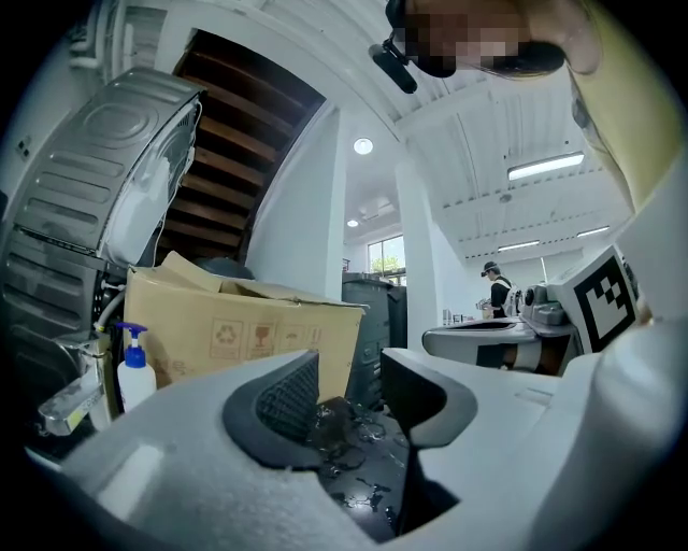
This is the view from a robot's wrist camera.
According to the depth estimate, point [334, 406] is 0.3 m from the camera.
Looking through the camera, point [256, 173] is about 1.3 m away.
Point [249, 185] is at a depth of 1.4 m.
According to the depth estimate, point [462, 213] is 2.5 m from the camera.
